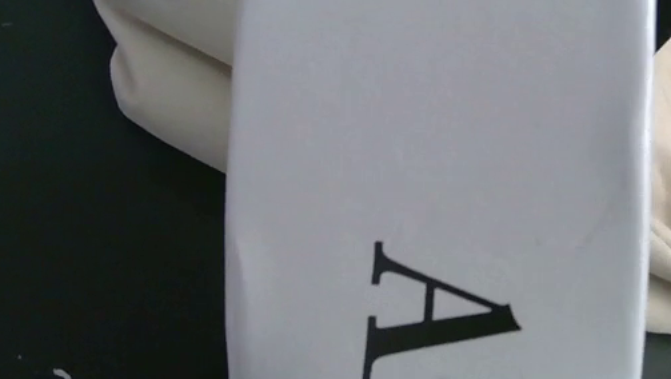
(1) How far off is the spot at (626, 292) from the spot at (76, 259), in meters? Number only.
Solution: 0.194
(2) quick check: the spot at (340, 140) or the spot at (76, 259) closer to cam?
Solution: spot at (340, 140)
(3) Less than 0.032 metres between the lens and the spot at (502, 178)?
Solution: No
(4) Let me know the depth of the spot at (479, 232). Use meters. Number only.
Solution: 0.069
(5) Estimate the real-world distance between the spot at (311, 324) and the spot at (484, 207). Use meters. Number only.
Solution: 0.026
(6) Checking: how far is the spot at (502, 178) from the spot at (340, 140), in meters? Number only.
Solution: 0.021
(7) Is the separation between the spot at (484, 207) and the camera under 0.1 metres?
Solution: Yes
(8) Tell me the distance from the viewpoint to the spot at (311, 324). Use meters. Number only.
Solution: 0.075
